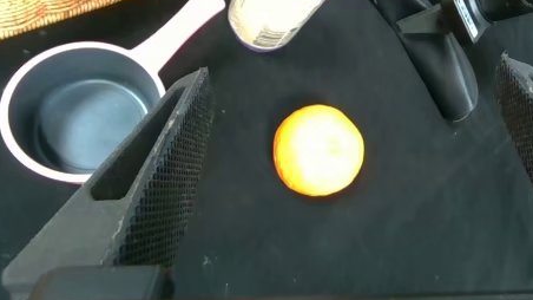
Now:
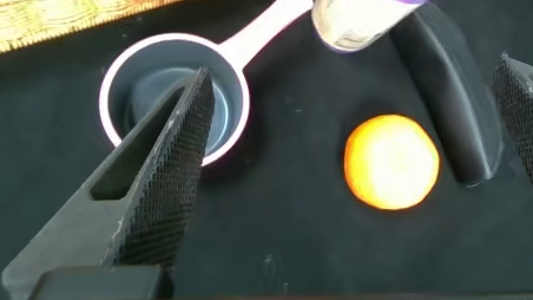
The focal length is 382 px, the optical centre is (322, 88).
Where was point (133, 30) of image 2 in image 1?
[35, 43]
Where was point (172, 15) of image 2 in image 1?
[78, 28]
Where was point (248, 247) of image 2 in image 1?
[183, 253]
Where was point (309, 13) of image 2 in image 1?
[224, 14]
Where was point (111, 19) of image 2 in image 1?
[9, 35]
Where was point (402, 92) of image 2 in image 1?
[325, 84]
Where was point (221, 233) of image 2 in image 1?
hidden
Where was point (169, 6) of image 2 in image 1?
[74, 18]
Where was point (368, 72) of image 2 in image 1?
[290, 68]
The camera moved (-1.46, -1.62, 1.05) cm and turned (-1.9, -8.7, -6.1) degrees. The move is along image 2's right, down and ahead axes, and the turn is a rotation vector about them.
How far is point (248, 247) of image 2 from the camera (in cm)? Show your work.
Match in image 1: (183, 253)
Lens distortion: small
Without the rotation = (183, 253) rotated by (1.9, 8.7, 6.1) degrees = (232, 220)
Shift in y = 220 - 247 = -27 px
Pixels from centre = 220 - 88 = 132 px
Depth = (focal length × move down - pixels from centre × move ahead) / shift = (382 × (-1.62) - 132 × 1.05) / (-27) = (-618.84 - 138.6) / (-27) = -757.44 / (-27) = 28.1 cm
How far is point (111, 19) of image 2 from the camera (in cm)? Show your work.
Match in image 1: (9, 35)
Lens distortion: small
Without the rotation = (9, 35) rotated by (1.9, 8.7, 6.1) degrees = (101, 1)
Shift in y = 1 - 19 = -18 px
Pixels from centre = 1 - 88 = -87 px
Depth = (focal length × move down - pixels from centre × move ahead) / shift = (382 × (-1.62) - (-87) × 1.05) / (-18) = (-618.84 - (-91.35)) / (-18) = -527.49 / (-18) = 29.3 cm
